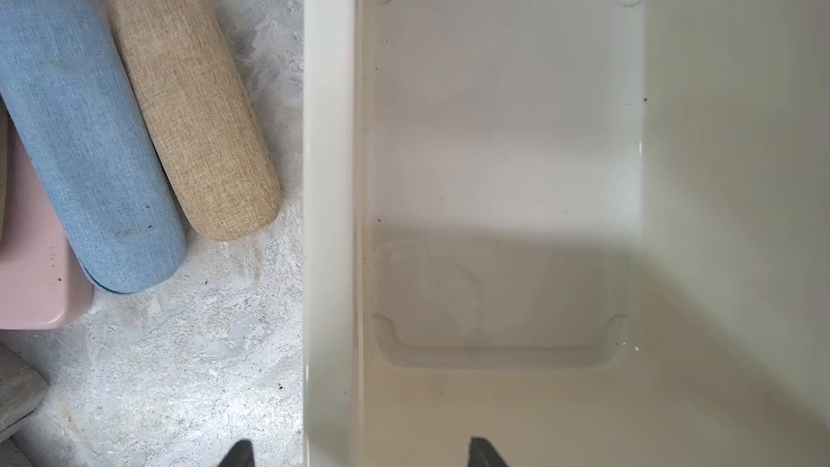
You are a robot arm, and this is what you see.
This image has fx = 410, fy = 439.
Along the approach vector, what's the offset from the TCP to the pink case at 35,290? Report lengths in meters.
The pink case at 35,290: 0.144 m.
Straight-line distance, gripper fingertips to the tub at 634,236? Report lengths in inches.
10.7 in from the fingertips.
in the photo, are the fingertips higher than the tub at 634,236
No.
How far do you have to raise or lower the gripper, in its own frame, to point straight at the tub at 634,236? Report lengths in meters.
The TCP, moving up or down in the end effector's frame to center on the tub at 634,236, needs to go 0.047 m down.
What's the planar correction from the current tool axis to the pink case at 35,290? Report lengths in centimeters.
Move 19.6 cm to the left and 5.9 cm down.
